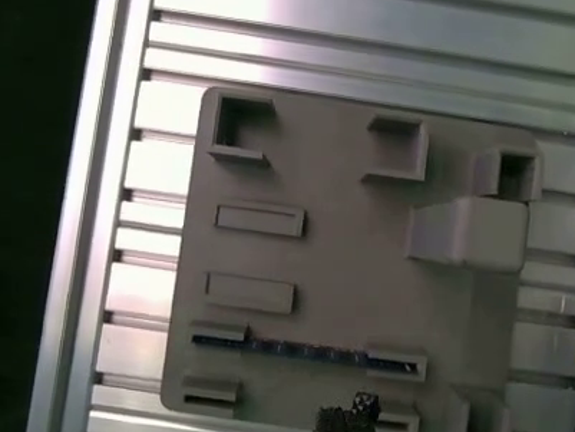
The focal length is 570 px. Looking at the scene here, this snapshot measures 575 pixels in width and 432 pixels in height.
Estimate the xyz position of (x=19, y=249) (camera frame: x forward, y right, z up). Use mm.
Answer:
(1204, -560, -69)

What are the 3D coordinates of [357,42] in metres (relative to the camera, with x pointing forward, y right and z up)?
(0.371, 0.047, 0.114)

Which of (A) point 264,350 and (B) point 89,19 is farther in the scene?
(B) point 89,19

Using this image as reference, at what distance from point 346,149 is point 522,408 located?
0.667 feet

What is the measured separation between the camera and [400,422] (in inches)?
13.61

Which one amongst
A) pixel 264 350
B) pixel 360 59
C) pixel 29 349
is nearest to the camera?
pixel 264 350

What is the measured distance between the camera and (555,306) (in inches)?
14.37

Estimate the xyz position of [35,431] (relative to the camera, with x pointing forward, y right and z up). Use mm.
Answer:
(369, -161, -138)

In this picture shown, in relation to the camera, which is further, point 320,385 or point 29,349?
point 29,349

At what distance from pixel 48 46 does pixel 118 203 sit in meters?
0.99

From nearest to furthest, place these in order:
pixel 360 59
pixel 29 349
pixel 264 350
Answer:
pixel 264 350 → pixel 360 59 → pixel 29 349

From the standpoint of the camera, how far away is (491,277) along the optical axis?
14.20 inches

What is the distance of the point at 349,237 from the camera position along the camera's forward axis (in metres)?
0.36

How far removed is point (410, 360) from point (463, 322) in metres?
0.05

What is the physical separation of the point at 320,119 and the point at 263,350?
149 millimetres

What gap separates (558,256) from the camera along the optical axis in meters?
0.37

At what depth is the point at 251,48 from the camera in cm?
37.2

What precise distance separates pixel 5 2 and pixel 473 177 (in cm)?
120.2

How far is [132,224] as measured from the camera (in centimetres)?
37.4

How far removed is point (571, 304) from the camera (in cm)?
36.5

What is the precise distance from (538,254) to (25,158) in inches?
43.81

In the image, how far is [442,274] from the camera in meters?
0.36
